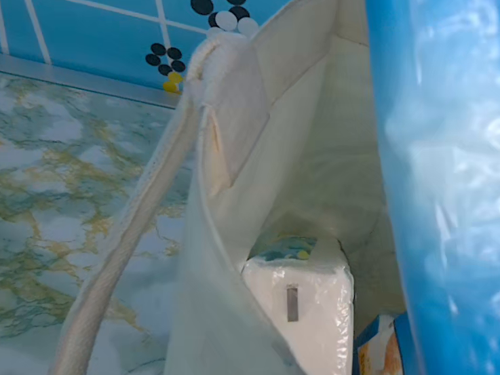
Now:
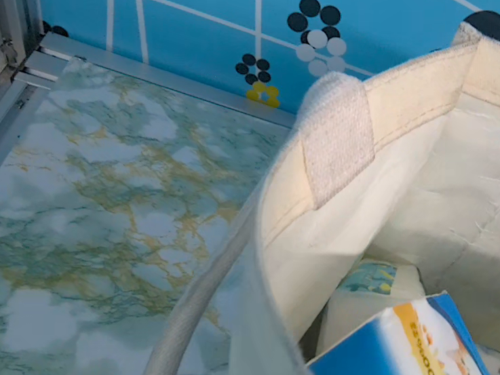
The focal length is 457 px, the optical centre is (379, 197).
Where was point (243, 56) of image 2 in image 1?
[152, 46]
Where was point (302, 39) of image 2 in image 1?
[210, 23]
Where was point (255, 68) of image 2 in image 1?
[166, 57]
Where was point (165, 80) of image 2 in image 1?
[69, 79]
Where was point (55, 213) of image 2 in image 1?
out of view
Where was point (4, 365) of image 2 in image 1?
out of view
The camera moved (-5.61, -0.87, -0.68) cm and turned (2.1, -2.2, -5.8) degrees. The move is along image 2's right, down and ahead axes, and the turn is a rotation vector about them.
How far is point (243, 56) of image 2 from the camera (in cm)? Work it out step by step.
In image 1: (152, 46)
Lens distortion: small, but non-square pixels can throw off triangulation
Depth ≈ 49.8 cm
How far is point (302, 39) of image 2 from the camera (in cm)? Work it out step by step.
In image 1: (210, 23)
Lens distortion: small, but non-square pixels can throw off triangulation
Depth ≈ 48.2 cm
